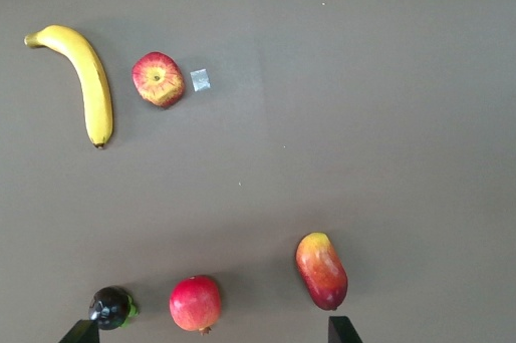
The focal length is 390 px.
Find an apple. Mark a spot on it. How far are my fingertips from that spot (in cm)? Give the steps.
Where the fingertips would meet: at (216, 326), depth ~ 16.4 cm
Apple: at (159, 79), depth ~ 53.2 cm
Ahead = object depth - fingertip depth = 53.2 - 16.4 = 36.8 cm
Right of the fingertips ~ -10.2 cm
Down from the fingertips ~ -19.9 cm
Total distance = sqrt(ahead**2 + right**2 + down**2) = sqrt(36.8**2 + (-10.2)**2 + (-19.9)**2) = 43.1 cm
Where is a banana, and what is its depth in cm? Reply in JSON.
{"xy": [60, 39], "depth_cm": 54.6}
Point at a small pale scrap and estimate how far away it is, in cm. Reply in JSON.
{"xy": [199, 77], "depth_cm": 58.6}
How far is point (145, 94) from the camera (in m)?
0.533
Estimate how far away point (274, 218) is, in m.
0.613
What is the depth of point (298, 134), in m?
0.599
